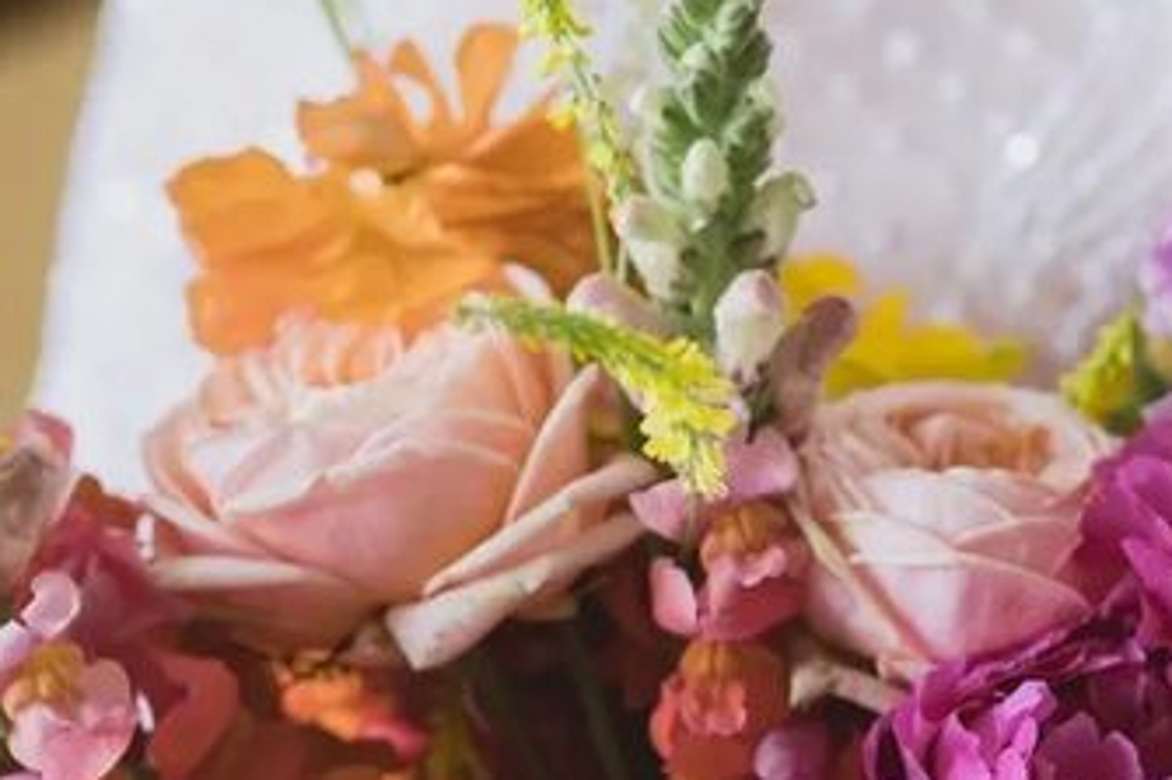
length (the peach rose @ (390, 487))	7.5 cm
